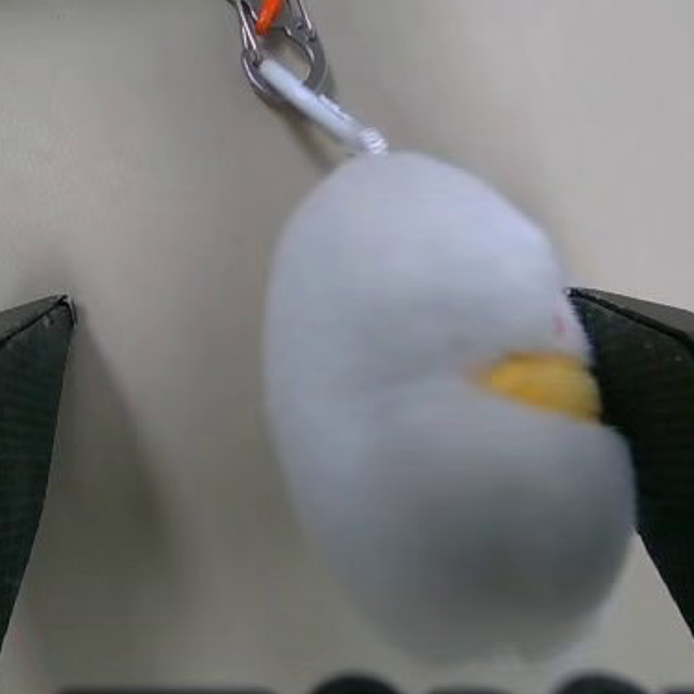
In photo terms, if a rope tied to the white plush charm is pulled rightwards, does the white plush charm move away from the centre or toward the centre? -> away from the centre
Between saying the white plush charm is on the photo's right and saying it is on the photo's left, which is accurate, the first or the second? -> the first
